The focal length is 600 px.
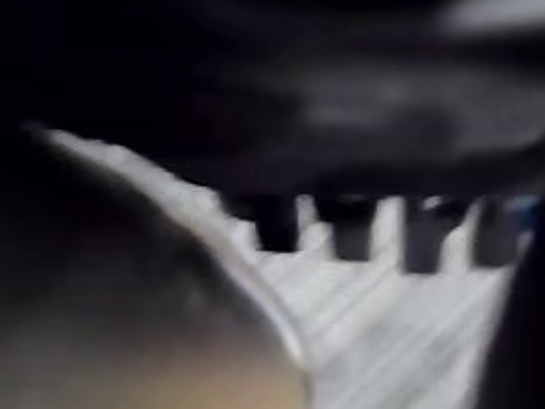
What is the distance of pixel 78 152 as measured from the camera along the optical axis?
2.99 inches

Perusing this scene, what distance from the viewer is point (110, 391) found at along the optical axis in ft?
0.218

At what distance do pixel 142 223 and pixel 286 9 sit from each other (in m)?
0.039

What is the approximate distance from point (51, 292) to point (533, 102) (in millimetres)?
48

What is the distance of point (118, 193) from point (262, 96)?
0.030 metres

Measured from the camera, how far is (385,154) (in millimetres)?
54

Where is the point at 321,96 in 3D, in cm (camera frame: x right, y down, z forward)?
(0.4, -0.8, 5.0)

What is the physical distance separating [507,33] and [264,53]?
17 mm

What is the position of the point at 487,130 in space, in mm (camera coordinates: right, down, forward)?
(18, -6, 51)

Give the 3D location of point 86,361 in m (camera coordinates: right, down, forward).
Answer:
(-0.019, 0.016, 0.065)

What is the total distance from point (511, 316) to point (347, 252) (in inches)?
2.81

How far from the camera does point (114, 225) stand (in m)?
0.072

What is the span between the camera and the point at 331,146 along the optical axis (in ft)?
0.180

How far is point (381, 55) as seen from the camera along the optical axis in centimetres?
4.7

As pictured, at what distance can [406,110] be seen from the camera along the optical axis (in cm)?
5.0

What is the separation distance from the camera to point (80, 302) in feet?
0.215

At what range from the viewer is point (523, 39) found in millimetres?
43
